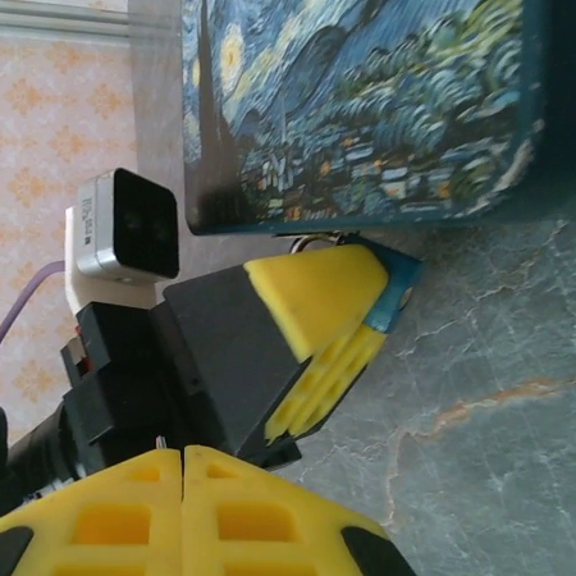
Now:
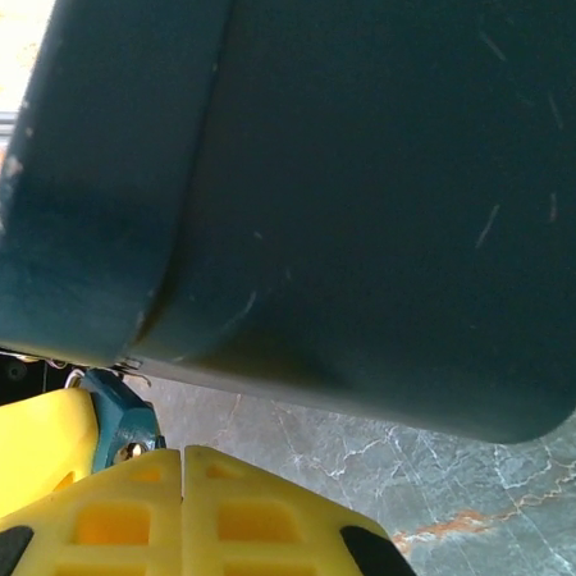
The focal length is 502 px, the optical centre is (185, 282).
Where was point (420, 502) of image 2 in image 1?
[488, 373]
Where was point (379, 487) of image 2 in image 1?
[448, 363]
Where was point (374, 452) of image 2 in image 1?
[448, 332]
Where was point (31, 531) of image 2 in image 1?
on the gripper
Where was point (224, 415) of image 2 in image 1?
hidden
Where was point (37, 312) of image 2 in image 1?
moved
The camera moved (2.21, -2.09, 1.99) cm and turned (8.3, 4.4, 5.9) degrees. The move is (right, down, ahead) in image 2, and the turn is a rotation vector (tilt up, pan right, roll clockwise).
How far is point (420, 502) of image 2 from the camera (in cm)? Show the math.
In image 1: (488, 373)
Lens distortion: small
With the camera's turn undone = (488, 373) rotated by (-8.3, -4.4, -5.9) degrees = (458, 415)
Parallax in y = 415 − 502 = -87 px
Pixels from centre = 415 − 282 = 133 px
Depth = (focal length × move down − pixels from centre × move ahead) ÷ parallax = (502 × (-2.09) − 133 × 1.99) ÷ (-87) = (-1049.18 − 264.67) ÷ (-87) = -1313.85 ÷ (-87) = 15.1 cm
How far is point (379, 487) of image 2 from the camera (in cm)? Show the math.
In image 1: (448, 363)
Lens distortion: small
With the camera's turn undone = (448, 363) rotated by (-8.3, -4.4, -5.9) degrees = (418, 410)
Parallax in y = 410 − 487 = -77 px
Pixels from centre = 410 − 282 = 128 px
Depth = (focal length × move down − pixels from centre × move ahead) ÷ parallax = (502 × (-2.09) − 128 × 1.99) ÷ (-77) = (-1049.18 − 254.72) ÷ (-77) = -1303.9 ÷ (-77) = 16.9 cm
